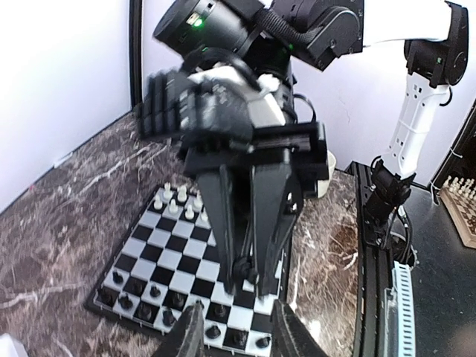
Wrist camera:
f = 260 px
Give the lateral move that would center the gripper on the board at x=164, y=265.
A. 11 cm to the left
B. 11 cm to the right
A

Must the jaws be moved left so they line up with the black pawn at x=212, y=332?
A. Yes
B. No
A

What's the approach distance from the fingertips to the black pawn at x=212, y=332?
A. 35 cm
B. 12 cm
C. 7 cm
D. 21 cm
B

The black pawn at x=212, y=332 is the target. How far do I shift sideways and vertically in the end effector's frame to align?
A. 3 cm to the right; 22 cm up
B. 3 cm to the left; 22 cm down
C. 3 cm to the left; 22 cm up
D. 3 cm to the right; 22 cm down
B

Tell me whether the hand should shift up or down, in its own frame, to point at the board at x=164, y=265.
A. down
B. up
A

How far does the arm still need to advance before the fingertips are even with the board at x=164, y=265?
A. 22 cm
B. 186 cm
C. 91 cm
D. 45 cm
A

